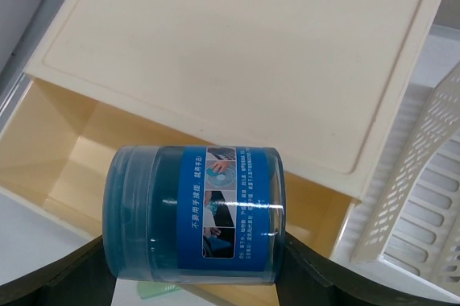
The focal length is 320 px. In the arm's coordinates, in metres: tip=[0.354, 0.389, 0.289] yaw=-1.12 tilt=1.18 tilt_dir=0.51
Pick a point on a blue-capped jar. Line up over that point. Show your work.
Blue-capped jar: at (193, 213)
Spot straight below the gripper: (195, 236)
Offset right in the image ≈ 0.006 m
Offset up in the image ≈ 0.001 m
Image right, in the arm's axes = (cos(yaw), sin(yaw)) = (cos(-1.12), sin(-1.12)) = (0.436, -0.900)
Image up, in the arm's axes = (-sin(yaw), cos(yaw)) = (0.900, 0.436)
Move = offset right × image right + offset up × image up = 0.006 × (0.436, -0.900) + 0.001 × (0.900, 0.436) = (0.004, -0.005) m
New position = tip + move = (0.354, 0.389) + (0.004, -0.005) = (0.358, 0.384) m
Length of the move = √(0.004² + (-0.005)²) = 0.006 m
Lined up already (within 0.02 m)? 0.006 < 0.02, so yes
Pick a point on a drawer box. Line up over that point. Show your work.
Drawer box: at (48, 160)
Spot straight below the gripper: (195, 236)
Offset right in the image ≈ -0.135 m
Offset up in the image ≈ 0.079 m
Image right, in the arm's axes = (cos(yaw), sin(yaw)) = (cos(-1.12), sin(-1.12)) = (0.436, -0.900)
Image up, in the arm's axes = (-sin(yaw), cos(yaw)) = (0.900, 0.436)
Move = offset right × image right + offset up × image up = -0.135 × (0.436, -0.900) + 0.079 × (0.900, 0.436) = (0.012, 0.156) m
New position = tip + move = (0.354, 0.389) + (0.012, 0.156) = (0.366, 0.545) m
Length of the move = √(0.012² + 0.156²) = 0.156 m
Lined up already (within 0.02 m)? 0.156 ≥ 0.02, so no
